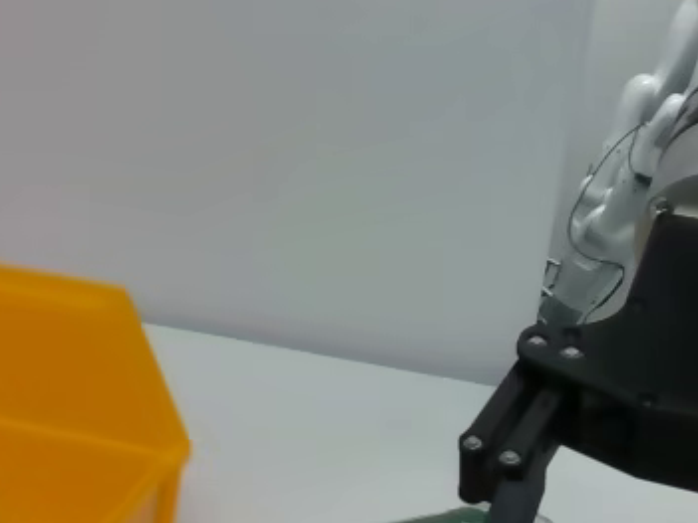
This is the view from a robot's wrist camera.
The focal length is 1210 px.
How far away does the surface at (164, 265) sit from the point where this was shot?
A) 132.4 inches
B) 32.6 inches
C) 266.9 inches
D) 65.7 inches
B)
Does the surface at (657, 392) lie beyond 30 inches of the camera?
A) No
B) Yes
A)
Which is more close to camera, the surface at (665, 28) or the surface at (62, 329)?
A) the surface at (665, 28)
B) the surface at (62, 329)
B)
Tell me how far into the scene the surface at (181, 293) sits, measured from the camera.
A) 122.9 inches
B) 16.9 inches
C) 63.4 inches
D) 32.7 inches
D)
Depth estimate for the surface at (271, 514), please.
A) 22.8 inches
B) 41.9 inches
A)
